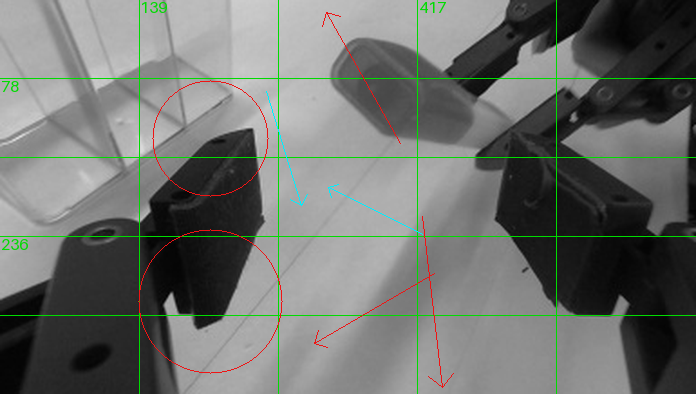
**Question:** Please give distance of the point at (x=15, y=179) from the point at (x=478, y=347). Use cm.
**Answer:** 23.3 centimetres

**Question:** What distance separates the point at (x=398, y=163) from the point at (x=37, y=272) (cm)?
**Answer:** 18.9 centimetres

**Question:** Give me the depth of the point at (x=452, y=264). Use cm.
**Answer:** 21.1 centimetres

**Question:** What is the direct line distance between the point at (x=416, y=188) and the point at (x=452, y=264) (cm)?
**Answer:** 5.1 centimetres

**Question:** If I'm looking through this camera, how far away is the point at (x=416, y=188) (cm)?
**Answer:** 23.7 centimetres

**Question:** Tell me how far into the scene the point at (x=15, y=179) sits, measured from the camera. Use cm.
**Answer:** 18.5 centimetres

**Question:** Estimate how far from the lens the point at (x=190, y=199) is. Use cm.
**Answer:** 7.6 centimetres

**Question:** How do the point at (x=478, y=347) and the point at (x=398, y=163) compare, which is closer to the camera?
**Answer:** The point at (x=478, y=347)

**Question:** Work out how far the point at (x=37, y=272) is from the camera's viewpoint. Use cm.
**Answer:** 16.7 centimetres

